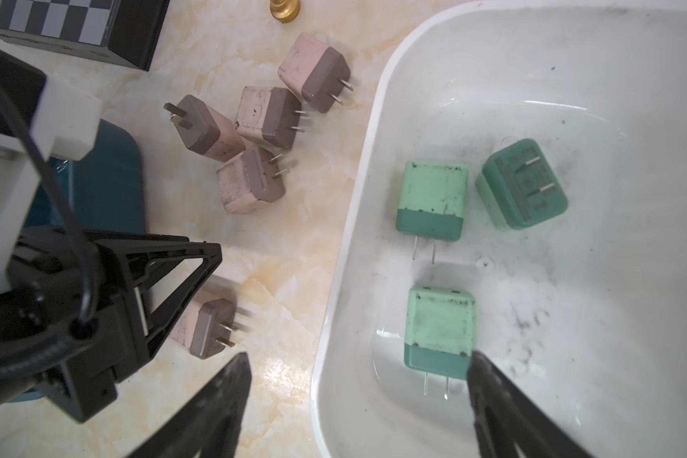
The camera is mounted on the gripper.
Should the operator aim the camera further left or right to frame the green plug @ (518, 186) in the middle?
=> right
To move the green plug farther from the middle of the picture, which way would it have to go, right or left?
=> right
